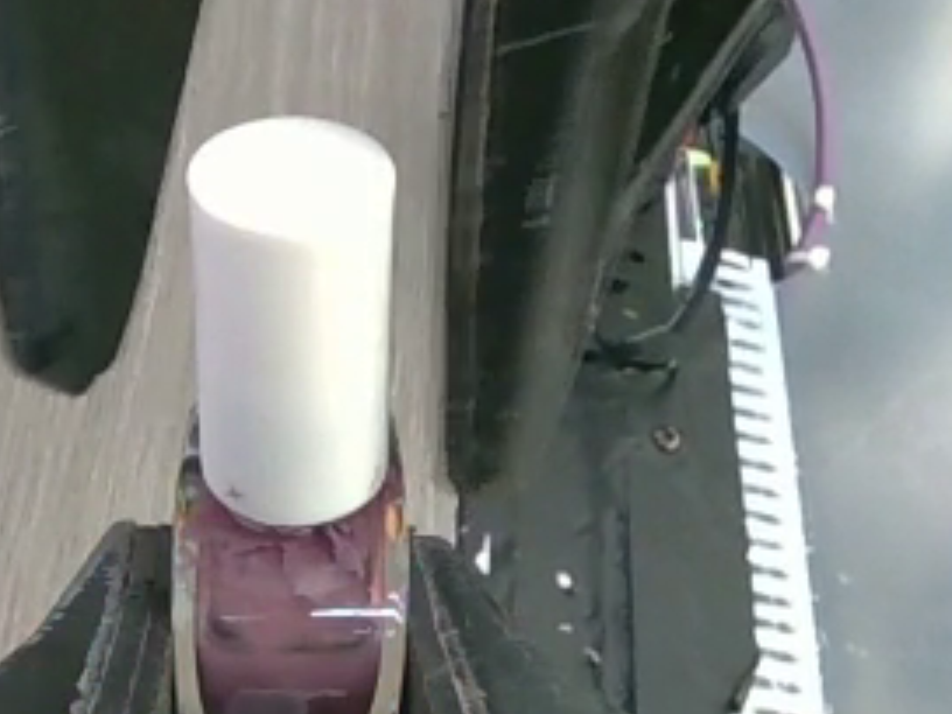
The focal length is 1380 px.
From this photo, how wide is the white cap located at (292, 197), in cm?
Around 1.4 centimetres
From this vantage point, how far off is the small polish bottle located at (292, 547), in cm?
Around 11.5 centimetres
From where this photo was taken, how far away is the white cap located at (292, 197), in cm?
Around 9.8 centimetres
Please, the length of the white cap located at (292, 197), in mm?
Around 33 millimetres
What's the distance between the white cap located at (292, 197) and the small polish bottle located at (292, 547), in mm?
Around 32 millimetres
